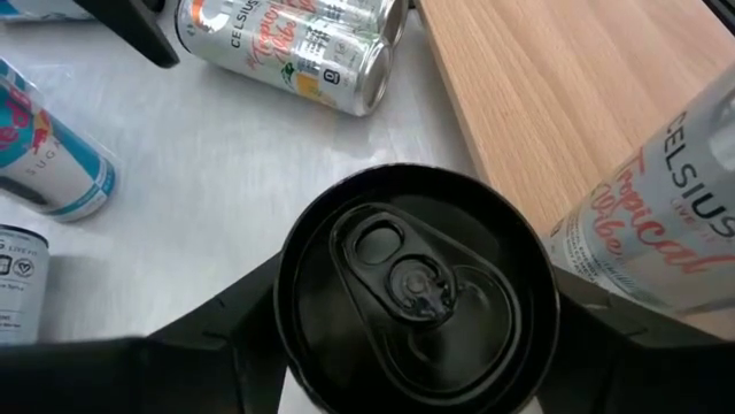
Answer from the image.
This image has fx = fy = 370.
[request] distance camera pixel (237, 237)
Spell it out.
[reply] two hundred forty-five millimetres
[request] Could you check if pixel (500, 275) is closer to the camera than 40 millimetres? (Y/N)
[reply] N
[request] Given pixel (621, 396) and pixel (585, 54), return the one farther from the camera.
[reply] pixel (585, 54)
[request] In terms of depth, which comes first from the camera: pixel (578, 300) or pixel (279, 140)?
[reply] pixel (578, 300)
[request] What distance separates pixel (237, 237) from pixel (578, 300)? Spell it out.
[reply] two hundred fifteen millimetres
